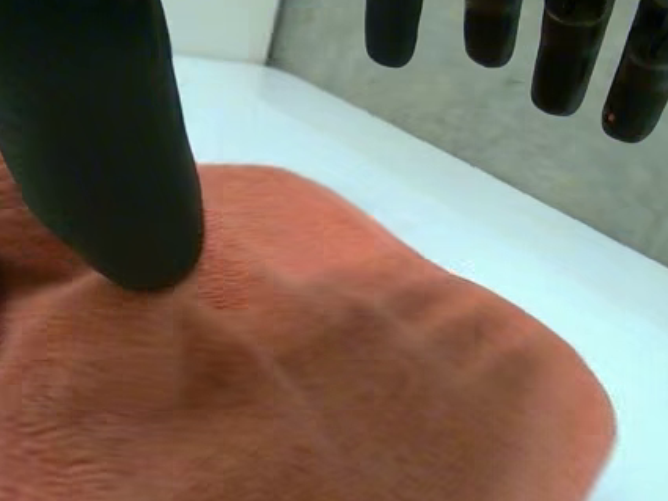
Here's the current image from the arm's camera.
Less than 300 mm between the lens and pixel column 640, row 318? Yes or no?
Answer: no
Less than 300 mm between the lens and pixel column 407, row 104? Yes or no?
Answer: no
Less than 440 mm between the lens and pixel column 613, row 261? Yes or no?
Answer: no
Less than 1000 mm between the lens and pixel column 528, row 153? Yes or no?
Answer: yes
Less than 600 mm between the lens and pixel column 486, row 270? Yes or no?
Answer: yes
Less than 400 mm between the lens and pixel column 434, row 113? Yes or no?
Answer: no
